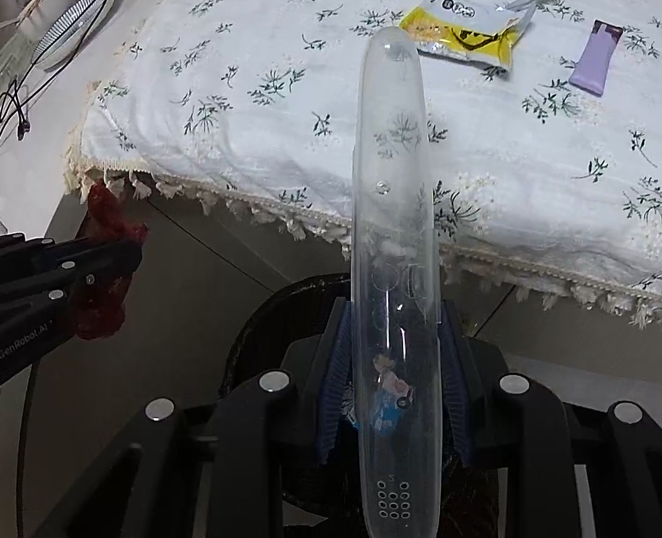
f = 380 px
What's the depth of point (593, 273) in this frame in cm? Answer in a sentence.
The distance between the camera and point (593, 273) comes out to 19.6cm.
What's the depth of point (101, 425) in this frame in cm? Answer in a sentence.
The distance between the camera and point (101, 425) comes out to 45.4cm.
What's the depth of point (237, 176) in this frame in cm? Answer in a sentence.
The distance between the camera and point (237, 176) comes out to 26.6cm.
What's the depth of point (254, 238) in this frame in cm? Answer in a sentence.
The distance between the camera and point (254, 238) comes out to 59.4cm.
What's the depth of point (102, 239) in this frame in cm? Answer in a sentence.
The distance between the camera and point (102, 239) comes out to 18.0cm.
What's the depth of point (596, 425) in this frame in cm? Answer in a sentence.
The distance between the camera and point (596, 425) comes out to 6.2cm.
